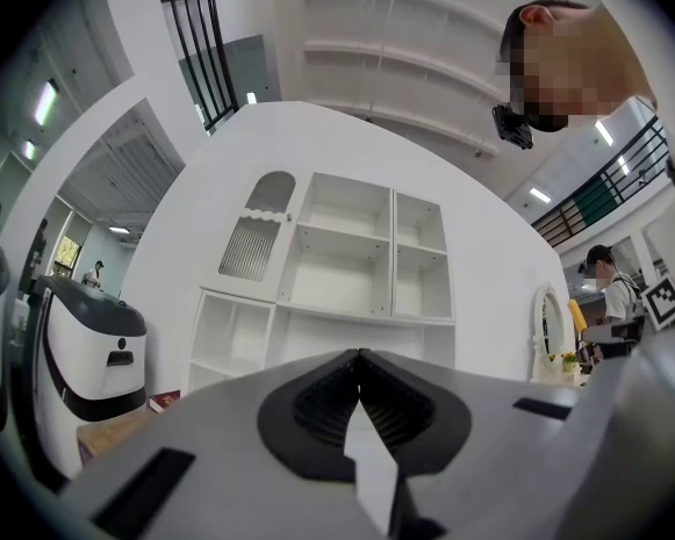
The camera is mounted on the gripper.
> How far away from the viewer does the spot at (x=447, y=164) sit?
I'd estimate 4.4 feet.
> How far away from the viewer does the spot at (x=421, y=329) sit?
I'd estimate 2.8 feet.
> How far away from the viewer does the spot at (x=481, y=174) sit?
I'd estimate 13.3 feet.
